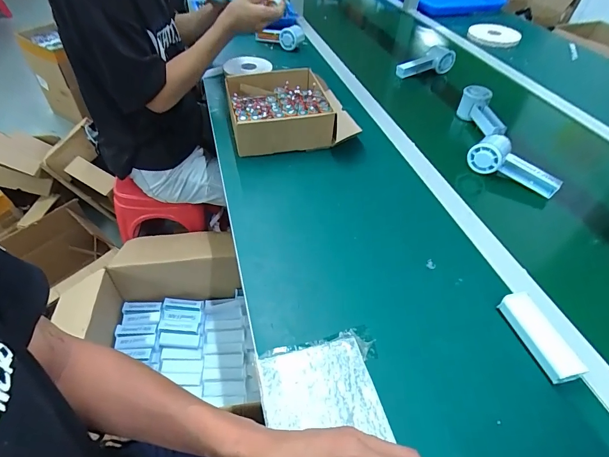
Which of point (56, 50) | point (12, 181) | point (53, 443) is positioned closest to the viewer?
point (53, 443)

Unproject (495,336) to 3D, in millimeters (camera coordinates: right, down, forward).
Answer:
(231, 132, 448)

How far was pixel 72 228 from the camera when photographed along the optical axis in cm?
116.4

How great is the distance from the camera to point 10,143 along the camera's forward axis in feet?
4.295

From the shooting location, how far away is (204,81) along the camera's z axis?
0.872 m

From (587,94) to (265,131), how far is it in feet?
3.417

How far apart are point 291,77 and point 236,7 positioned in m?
0.194

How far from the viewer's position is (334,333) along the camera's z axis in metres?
0.432

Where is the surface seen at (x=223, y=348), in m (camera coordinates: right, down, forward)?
(-0.216, 0.314, 0.909)

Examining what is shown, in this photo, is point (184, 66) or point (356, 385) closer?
point (356, 385)

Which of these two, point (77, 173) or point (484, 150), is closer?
point (484, 150)

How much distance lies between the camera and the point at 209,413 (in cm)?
32.7

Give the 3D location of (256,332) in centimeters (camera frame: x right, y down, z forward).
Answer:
(-6.0, 12.6, 42.4)

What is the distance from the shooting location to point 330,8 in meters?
1.453

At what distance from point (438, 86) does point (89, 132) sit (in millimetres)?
991

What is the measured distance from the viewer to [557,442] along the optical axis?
0.384 metres

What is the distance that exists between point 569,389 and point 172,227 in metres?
0.976

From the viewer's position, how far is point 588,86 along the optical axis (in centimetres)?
111.6

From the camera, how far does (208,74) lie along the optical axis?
2.828 ft

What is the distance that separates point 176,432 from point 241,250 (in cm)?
25.6

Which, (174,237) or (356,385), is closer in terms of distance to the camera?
(356,385)

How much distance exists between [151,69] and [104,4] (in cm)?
12.3

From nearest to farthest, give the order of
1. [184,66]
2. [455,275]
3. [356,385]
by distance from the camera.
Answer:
[356,385] < [455,275] < [184,66]
